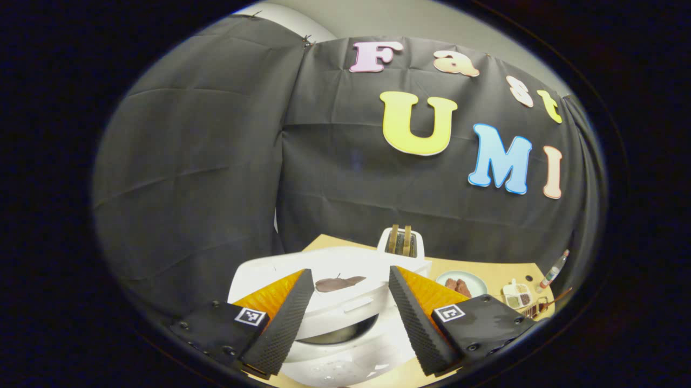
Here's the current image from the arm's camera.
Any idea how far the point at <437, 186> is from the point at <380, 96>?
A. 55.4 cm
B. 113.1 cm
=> A. 55.4 cm
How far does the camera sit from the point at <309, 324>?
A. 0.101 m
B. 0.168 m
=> A. 0.101 m
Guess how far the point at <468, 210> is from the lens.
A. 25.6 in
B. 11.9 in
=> A. 25.6 in
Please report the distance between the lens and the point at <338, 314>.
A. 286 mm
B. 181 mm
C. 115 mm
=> C. 115 mm
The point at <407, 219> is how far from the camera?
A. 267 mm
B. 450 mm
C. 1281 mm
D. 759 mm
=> D. 759 mm
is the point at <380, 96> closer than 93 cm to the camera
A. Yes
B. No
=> A. Yes
